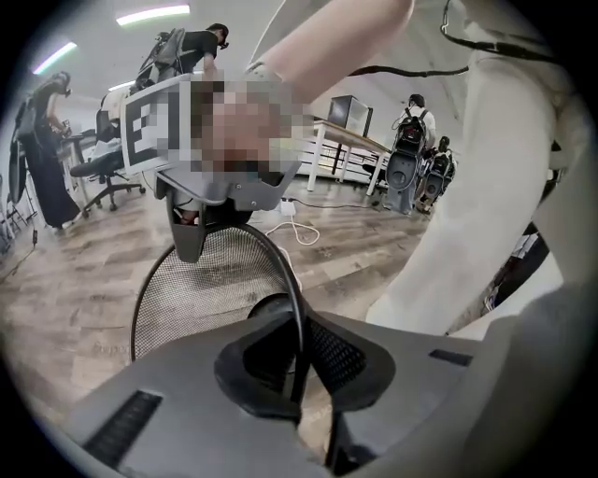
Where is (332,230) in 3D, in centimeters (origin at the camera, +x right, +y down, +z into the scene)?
(20.9, -5.5, 88.8)

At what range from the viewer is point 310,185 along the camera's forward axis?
1.582 meters

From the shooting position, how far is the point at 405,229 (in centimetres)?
120.6

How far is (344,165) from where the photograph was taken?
7.941ft

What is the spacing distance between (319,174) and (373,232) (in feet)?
5.885

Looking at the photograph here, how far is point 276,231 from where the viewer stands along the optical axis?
755 millimetres

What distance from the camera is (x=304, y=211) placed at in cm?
105.0

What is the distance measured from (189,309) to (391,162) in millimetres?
2165

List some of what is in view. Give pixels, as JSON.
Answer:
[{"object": "rim wire", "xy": [289, 278]}]

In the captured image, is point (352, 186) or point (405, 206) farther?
point (352, 186)

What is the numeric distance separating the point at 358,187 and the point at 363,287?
8.083 feet

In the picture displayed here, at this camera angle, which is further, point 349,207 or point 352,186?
point 352,186

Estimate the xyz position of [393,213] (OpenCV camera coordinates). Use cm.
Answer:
(119.4, -32.3, 157.8)

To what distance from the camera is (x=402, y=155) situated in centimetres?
130.2

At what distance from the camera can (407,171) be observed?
134.5 centimetres

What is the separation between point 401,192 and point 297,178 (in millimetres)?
1457

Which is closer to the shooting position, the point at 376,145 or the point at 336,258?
the point at 336,258

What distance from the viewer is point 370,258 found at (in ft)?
2.338
